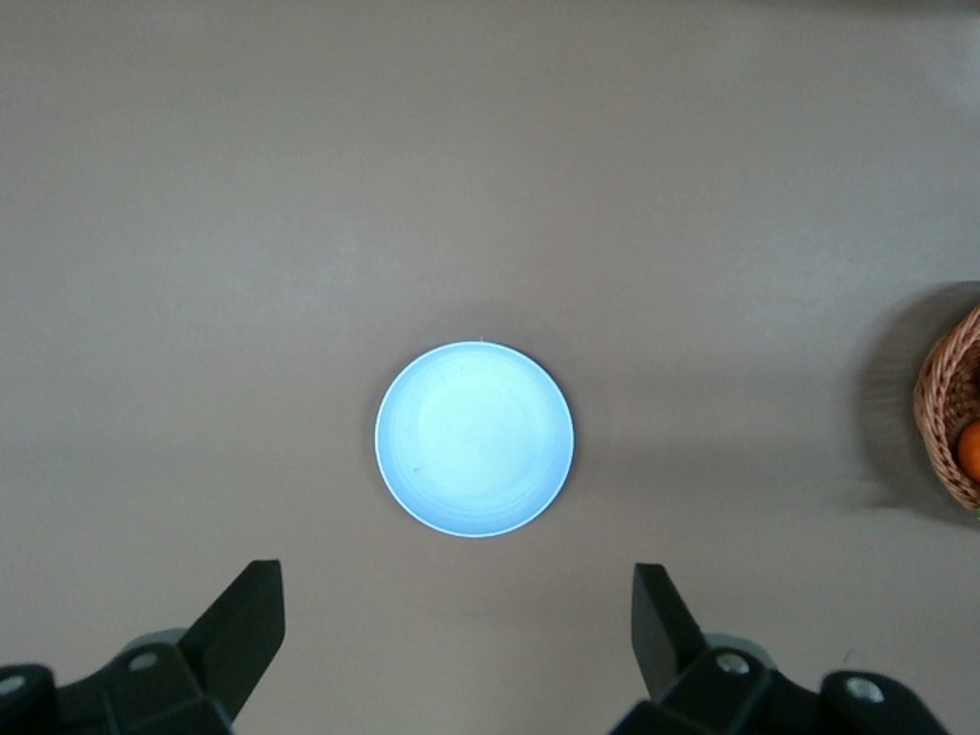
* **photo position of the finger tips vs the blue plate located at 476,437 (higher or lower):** lower
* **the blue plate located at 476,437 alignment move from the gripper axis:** 0.009 m to the left; 0.041 m down
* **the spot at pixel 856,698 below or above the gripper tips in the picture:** below
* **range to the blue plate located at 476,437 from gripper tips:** 0.445 m
